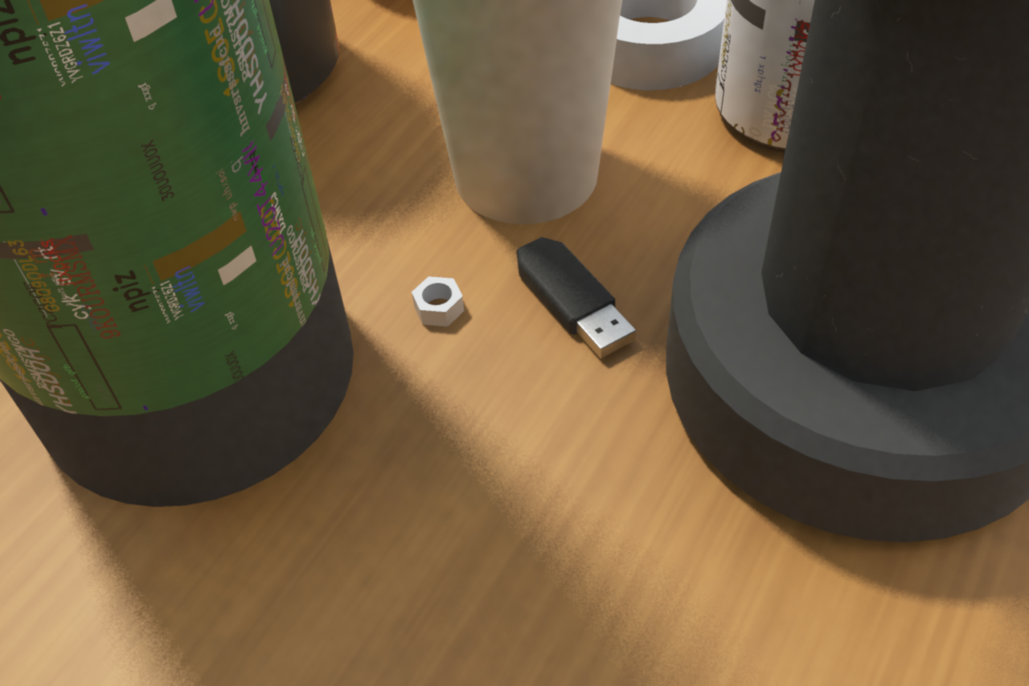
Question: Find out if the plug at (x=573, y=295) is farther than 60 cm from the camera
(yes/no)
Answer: No

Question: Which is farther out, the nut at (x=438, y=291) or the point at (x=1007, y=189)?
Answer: nut at (x=438, y=291)

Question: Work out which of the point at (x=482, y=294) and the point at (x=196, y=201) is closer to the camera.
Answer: point at (x=196, y=201)

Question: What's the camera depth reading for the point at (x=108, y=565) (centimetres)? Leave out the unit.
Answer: 26.7

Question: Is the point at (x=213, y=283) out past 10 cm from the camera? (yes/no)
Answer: Yes

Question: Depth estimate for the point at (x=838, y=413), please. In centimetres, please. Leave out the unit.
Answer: 24.4

